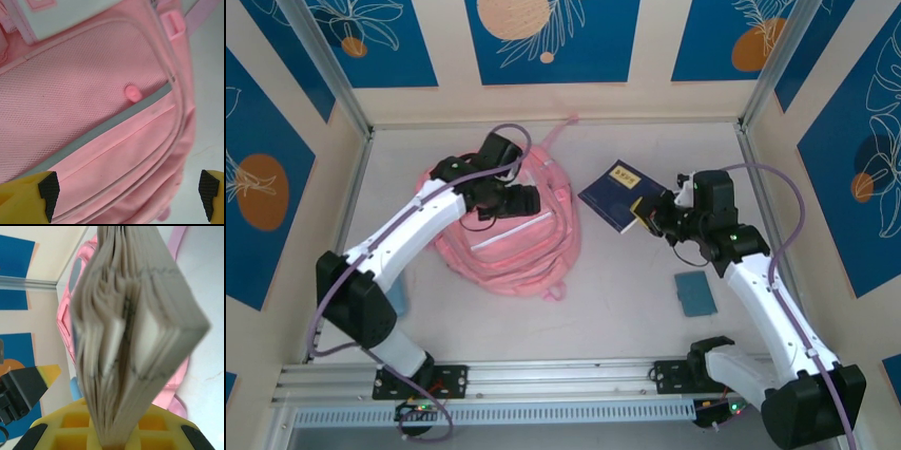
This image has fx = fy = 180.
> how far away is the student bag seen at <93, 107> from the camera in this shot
Relative to the camera, the student bag seen at <93, 107> sits at a depth of 18cm.
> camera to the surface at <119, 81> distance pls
The surface at <119, 81> lies at roughly 19cm from the camera.
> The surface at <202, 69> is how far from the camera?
The camera sees the surface at <202, 69> at a depth of 29cm.
